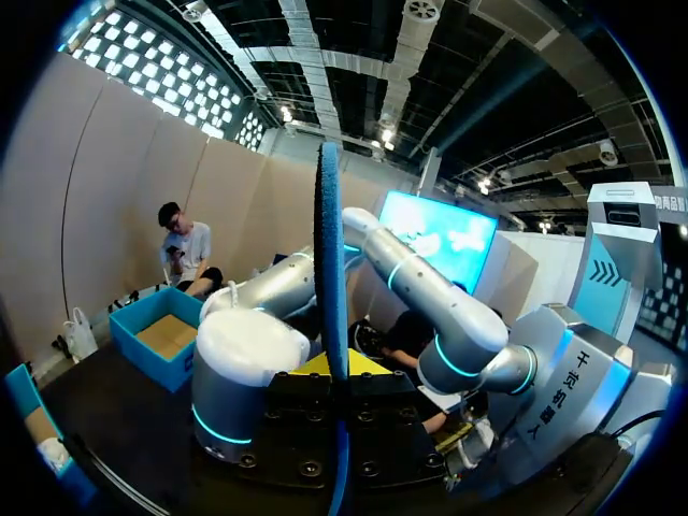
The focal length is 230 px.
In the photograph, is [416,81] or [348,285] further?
[416,81]

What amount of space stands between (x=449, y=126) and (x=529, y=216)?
196.09 inches

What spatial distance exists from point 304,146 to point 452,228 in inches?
280.02

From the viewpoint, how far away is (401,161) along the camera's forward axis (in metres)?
7.12

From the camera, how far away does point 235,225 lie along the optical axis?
8.578ft

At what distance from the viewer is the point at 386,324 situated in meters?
2.11

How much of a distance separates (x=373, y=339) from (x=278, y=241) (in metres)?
1.59

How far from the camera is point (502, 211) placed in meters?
6.50

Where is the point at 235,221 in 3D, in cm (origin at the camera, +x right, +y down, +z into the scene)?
(-132.7, -51.7, 259.4)

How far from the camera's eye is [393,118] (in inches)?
191.51

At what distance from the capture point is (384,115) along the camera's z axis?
4.88 m

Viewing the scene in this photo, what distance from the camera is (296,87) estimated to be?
5.05m

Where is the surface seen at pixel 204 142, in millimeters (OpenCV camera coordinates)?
(-1477, -1301, 1864)

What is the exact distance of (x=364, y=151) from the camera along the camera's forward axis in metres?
7.25

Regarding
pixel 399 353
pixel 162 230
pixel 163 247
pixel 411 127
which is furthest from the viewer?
pixel 411 127

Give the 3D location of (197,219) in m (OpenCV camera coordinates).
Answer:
(-1.640, -0.492, 2.166)

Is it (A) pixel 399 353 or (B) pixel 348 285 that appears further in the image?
(B) pixel 348 285

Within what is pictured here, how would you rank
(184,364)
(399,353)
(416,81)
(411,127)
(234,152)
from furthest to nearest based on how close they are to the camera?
1. (411,127)
2. (416,81)
3. (234,152)
4. (399,353)
5. (184,364)

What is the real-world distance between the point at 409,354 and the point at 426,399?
33.4 centimetres

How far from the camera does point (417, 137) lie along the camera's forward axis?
6005 millimetres

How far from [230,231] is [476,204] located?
756.8 cm

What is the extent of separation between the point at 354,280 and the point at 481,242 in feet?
4.41

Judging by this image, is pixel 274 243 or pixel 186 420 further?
pixel 274 243
